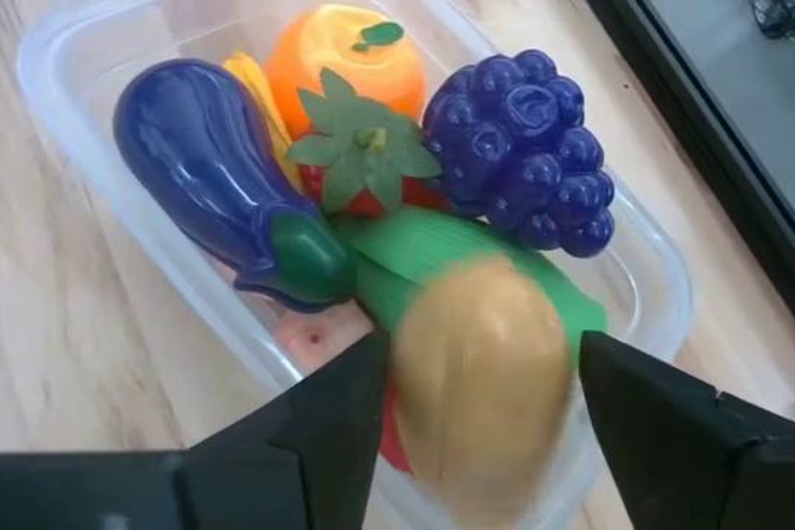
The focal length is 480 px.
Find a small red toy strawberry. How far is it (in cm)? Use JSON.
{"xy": [367, 162], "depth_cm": 12.4}
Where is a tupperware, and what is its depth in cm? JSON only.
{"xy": [94, 39], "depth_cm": 17.0}
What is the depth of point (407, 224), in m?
0.127
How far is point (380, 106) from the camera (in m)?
0.132
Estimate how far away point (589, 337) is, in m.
0.102
